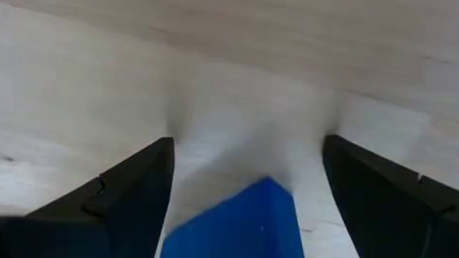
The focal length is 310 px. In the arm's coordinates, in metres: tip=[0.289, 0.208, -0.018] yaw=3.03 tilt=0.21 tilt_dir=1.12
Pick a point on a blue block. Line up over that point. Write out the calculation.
Blue block: at (231, 233)
Spot straight below the gripper: (254, 150)
Error right in the image: about -0.007 m
Error up in the image: about -0.020 m
Image right, in the arm's axes = (cos(yaw), sin(yaw)) = (cos(3.03), sin(3.03)) = (-0.994, 0.111)
Image up, in the arm's axes = (-sin(yaw), cos(yaw)) = (-0.111, -0.994)
Move = error right * image right + error up * image up = -0.007 * (-0.994, 0.111) + (-0.020) * (-0.111, -0.994) = (0.009, 0.019) m
New position = tip + move = (0.289, 0.208) + (0.009, 0.019) = (0.298, 0.227) m
Length of the move = sqrt(0.009^2 + 0.019^2) = 0.021 m
Lined up already (within 0.02 m)? 0.021 >= 0.02, so no
